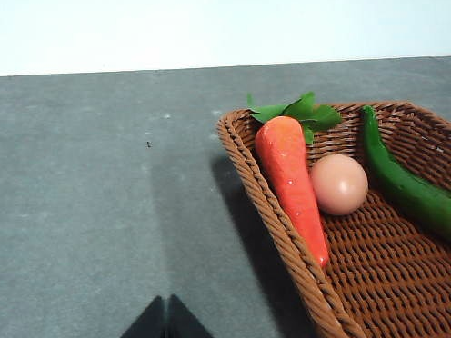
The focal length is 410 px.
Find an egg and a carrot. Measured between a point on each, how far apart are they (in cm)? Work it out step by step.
Egg: pixel (338, 177), depth ≈ 31.9 cm
Carrot: pixel (280, 144), depth ≈ 33.4 cm
Offset in the image plane ≈ 4.9 cm
Depth offset = 33.4 - 31.9 = 1.5 cm
Distance = √(offset in the image plane² + depth offset²) = √(4.9² + 1.5²) = 5.1 cm
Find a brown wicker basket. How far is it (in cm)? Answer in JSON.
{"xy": [379, 303], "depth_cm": 26.2}
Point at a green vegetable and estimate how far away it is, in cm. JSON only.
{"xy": [419, 198], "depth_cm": 31.4}
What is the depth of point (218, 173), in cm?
42.1
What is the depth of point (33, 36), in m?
0.670
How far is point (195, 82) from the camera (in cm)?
65.9
